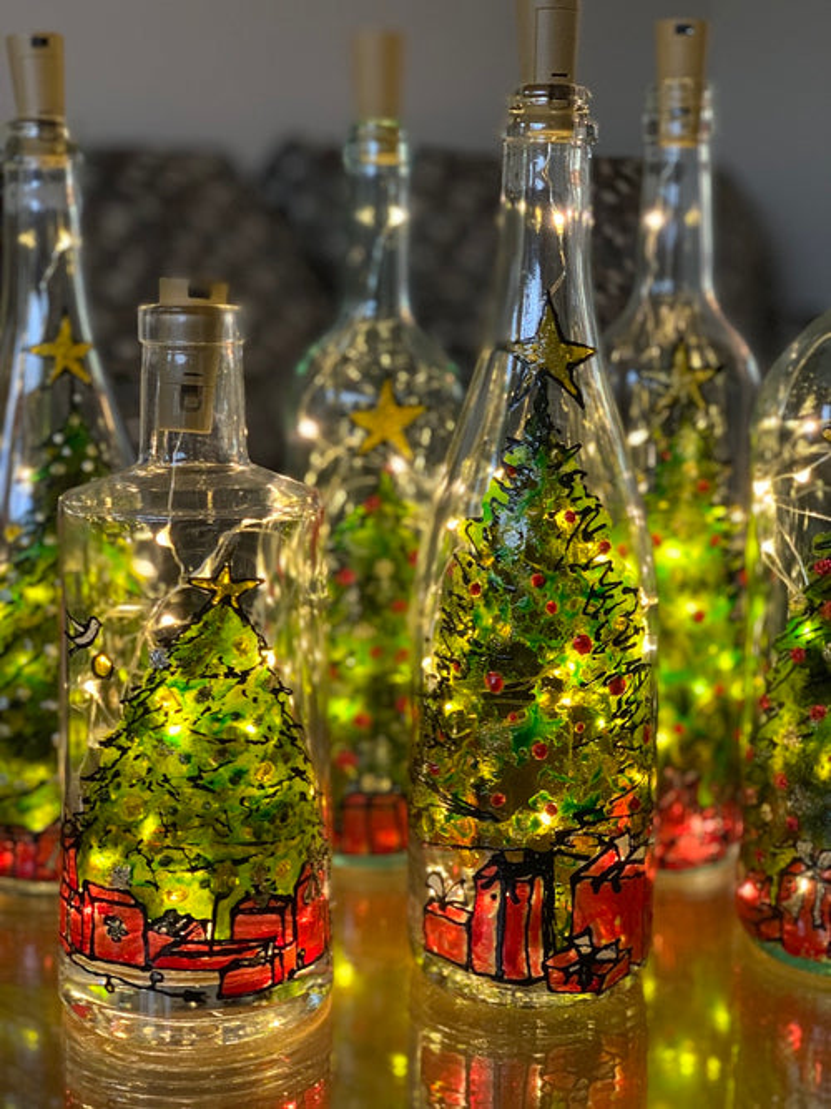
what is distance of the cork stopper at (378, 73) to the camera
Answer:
87.4 cm
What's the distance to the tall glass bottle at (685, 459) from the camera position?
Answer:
86.6 cm
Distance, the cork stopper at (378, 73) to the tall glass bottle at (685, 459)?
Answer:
19.6 cm
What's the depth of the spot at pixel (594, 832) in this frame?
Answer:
75.4 cm
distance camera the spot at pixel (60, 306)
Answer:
85.5 cm
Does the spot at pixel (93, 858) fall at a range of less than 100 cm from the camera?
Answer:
yes
